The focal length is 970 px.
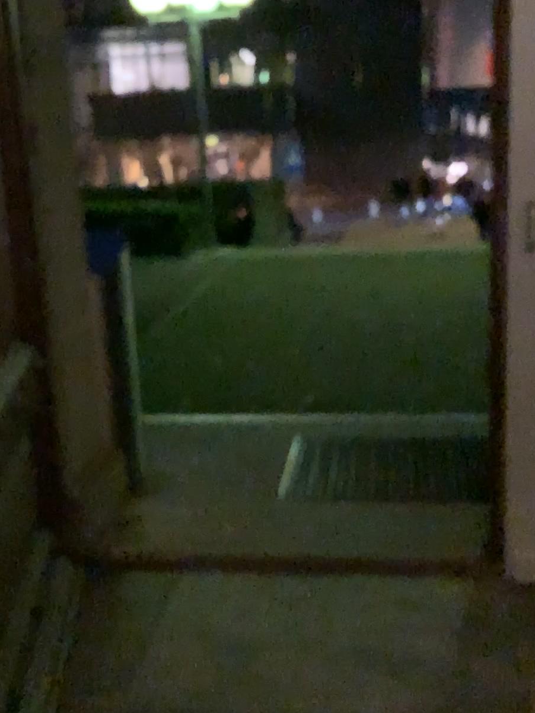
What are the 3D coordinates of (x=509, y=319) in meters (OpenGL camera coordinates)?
(0.73, 0.11, -2.90)

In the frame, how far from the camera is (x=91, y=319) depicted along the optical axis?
361 centimetres

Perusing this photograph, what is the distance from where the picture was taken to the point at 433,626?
280 centimetres

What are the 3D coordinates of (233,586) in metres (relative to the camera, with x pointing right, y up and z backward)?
(-0.11, -0.73, -3.09)

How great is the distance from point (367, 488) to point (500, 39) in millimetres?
1788

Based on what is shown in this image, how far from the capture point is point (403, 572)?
3118 millimetres

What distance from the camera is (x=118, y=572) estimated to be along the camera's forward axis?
3.19 m

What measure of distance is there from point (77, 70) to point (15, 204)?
90cm

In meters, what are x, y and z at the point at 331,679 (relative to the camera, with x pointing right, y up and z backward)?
(0.17, -0.85, -2.59)

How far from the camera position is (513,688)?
2.51 metres

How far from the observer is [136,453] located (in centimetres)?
435

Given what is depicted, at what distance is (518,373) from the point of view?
291 centimetres

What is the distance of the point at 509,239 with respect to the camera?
2.84m

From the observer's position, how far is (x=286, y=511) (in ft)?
11.9

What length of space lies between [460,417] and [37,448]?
2.12 meters
